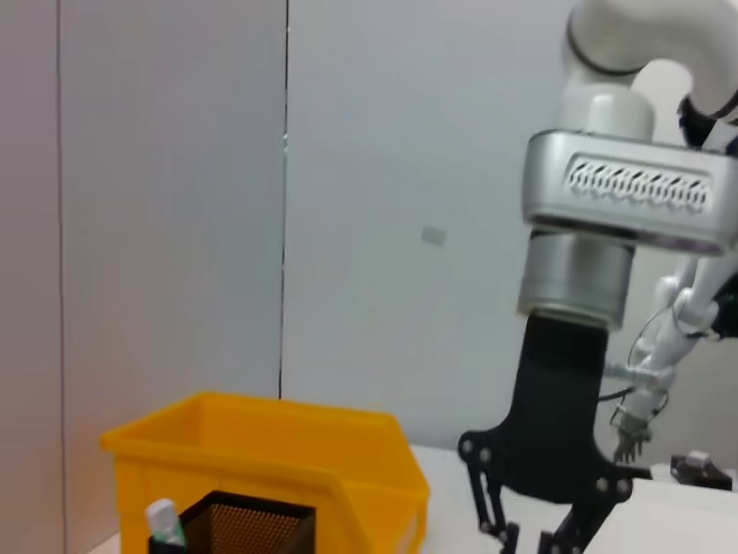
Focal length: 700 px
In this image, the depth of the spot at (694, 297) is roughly 188 cm.
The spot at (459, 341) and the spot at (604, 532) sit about 30 cm from each other.
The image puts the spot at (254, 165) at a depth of 84 cm.
